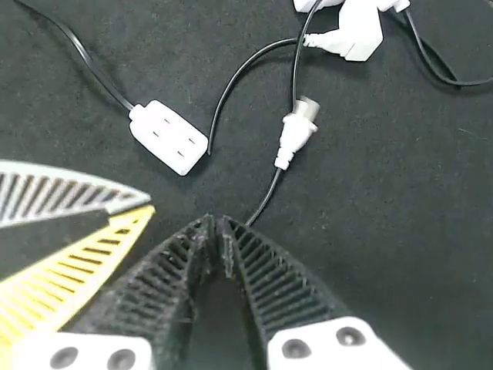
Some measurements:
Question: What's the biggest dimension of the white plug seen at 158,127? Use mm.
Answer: Somewhere around 58 mm.

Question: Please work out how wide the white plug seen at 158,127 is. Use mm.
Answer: About 32 mm, judging by the image.

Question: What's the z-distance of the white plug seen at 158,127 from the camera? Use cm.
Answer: 24.2 cm or so.

